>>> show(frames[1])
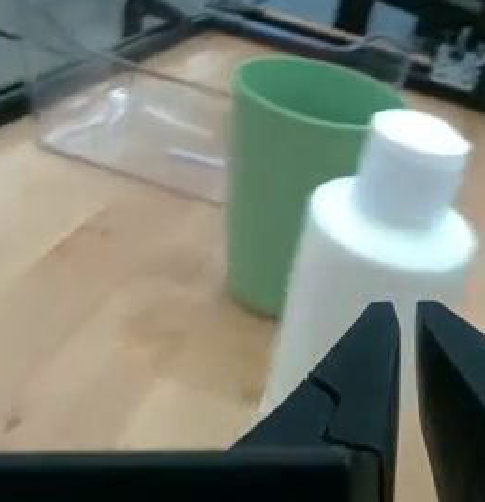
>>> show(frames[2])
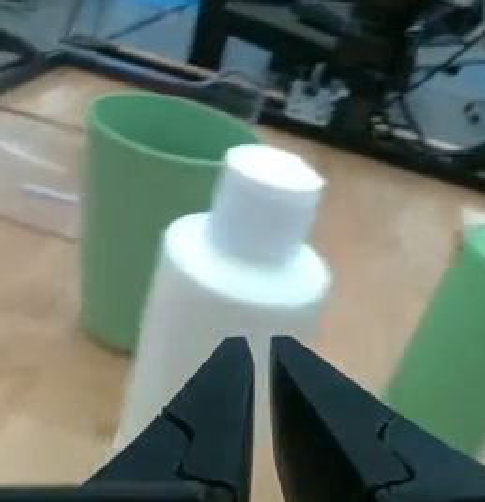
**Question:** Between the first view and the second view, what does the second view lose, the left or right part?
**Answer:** Left

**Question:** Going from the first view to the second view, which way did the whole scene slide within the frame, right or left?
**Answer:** Left

